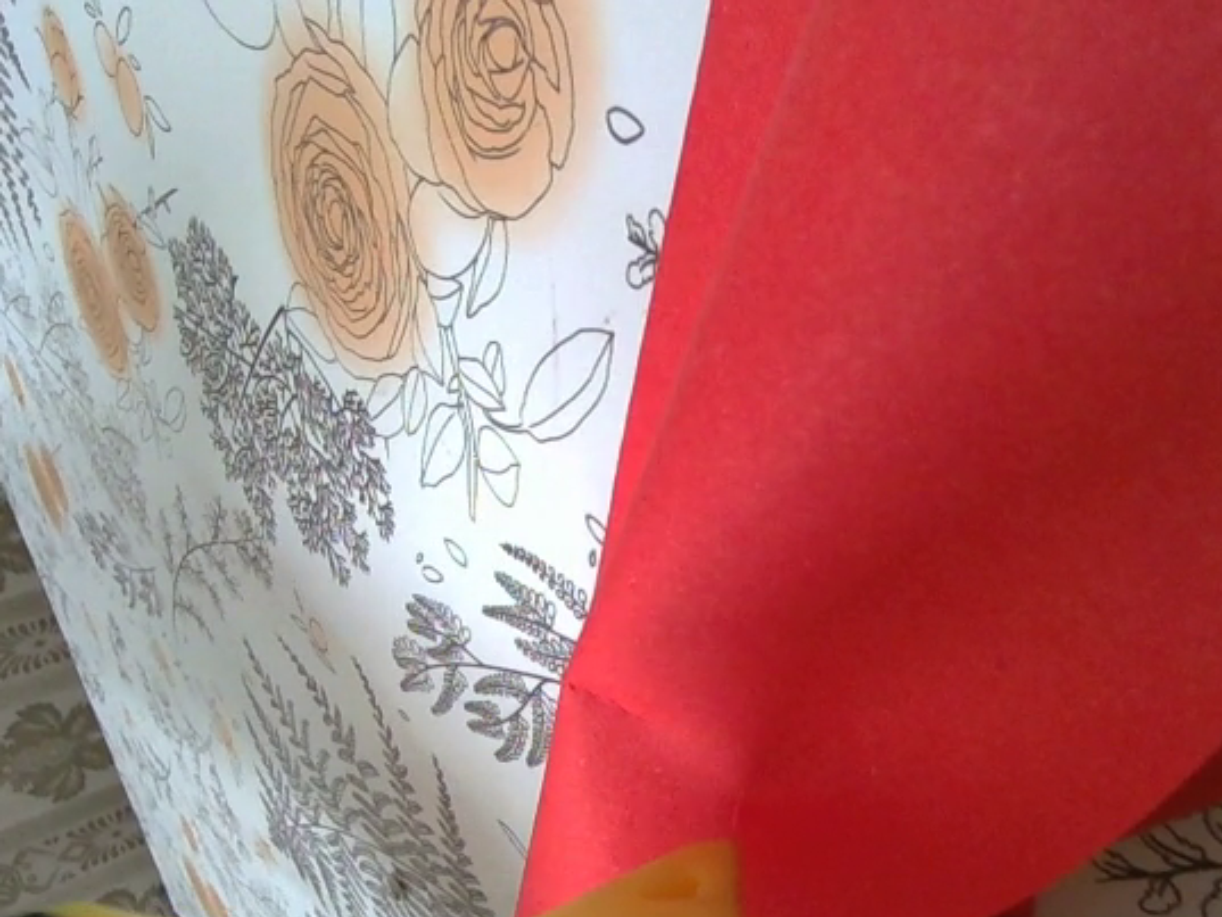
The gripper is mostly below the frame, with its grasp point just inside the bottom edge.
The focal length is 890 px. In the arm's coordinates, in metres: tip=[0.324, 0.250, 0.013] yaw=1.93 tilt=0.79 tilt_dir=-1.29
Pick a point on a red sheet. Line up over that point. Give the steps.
Red sheet: at (1025, 410)
Where the gripper would land: (761, 872)
Error right in the picture ~ 0.026 m
Error up in the picture ~ 0.055 m
Picture right, in the arm's axes = (cos(yaw), sin(yaw)) = (cos(1.93), sin(1.93)) = (-0.352, 0.936)
Picture up, in the arm's axes = (-sin(yaw), cos(yaw)) = (-0.936, -0.352)
Move = error right * picture right + error up * picture up = 0.026 * (-0.352, 0.936) + 0.055 * (-0.936, -0.352) = (-0.061, 0.005) m
Goal = tip + move = (0.324, 0.250) + (-0.061, 0.005) = (0.263, 0.255) m
Distance to move = sqrt((-0.061)**2 + 0.005**2) = 0.061 m
Lined up to begin with (within 0.02 m)? 0.061 >= 0.02, so no
